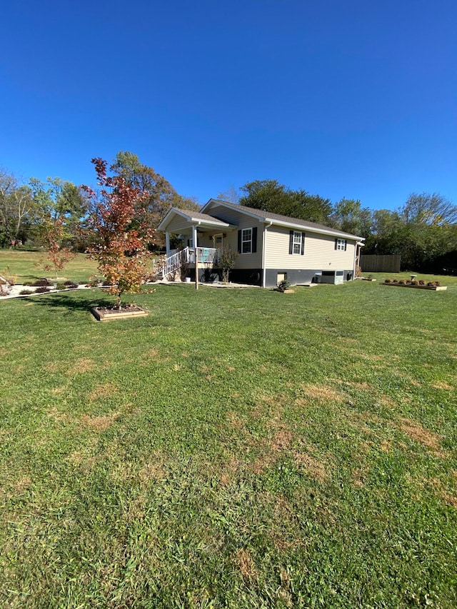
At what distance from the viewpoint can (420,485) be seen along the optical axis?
1.68 metres

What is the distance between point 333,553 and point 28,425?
8.25ft

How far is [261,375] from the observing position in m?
3.19

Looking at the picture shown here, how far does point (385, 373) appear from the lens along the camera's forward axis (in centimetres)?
329

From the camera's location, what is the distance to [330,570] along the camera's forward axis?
1.20 m

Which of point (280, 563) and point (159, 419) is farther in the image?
point (159, 419)

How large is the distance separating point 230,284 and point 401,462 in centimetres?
1124

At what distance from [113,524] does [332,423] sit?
1837 millimetres

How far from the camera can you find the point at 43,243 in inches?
504

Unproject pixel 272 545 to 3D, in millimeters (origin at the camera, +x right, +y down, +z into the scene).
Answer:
(233, 1278, 1322)

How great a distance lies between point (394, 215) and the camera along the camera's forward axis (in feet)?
108

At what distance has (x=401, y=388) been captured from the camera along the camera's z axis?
2.93m

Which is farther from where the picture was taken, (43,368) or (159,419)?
(43,368)

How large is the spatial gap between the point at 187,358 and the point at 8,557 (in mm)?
2531

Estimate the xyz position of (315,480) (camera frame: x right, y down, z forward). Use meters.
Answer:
(0.60, 1.21, 1.71)

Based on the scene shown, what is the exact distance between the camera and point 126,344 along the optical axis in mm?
4188

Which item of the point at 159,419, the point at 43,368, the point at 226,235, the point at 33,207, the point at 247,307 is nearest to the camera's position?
the point at 159,419

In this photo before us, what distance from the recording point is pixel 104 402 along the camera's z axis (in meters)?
2.57

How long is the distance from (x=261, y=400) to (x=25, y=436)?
2.12 m

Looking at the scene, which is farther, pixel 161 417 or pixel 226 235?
pixel 226 235

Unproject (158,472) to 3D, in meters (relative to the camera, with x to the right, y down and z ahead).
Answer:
(-0.49, 1.18, 1.75)

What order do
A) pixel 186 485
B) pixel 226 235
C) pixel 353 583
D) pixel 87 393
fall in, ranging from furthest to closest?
1. pixel 226 235
2. pixel 87 393
3. pixel 186 485
4. pixel 353 583

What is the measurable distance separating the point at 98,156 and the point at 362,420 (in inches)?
266
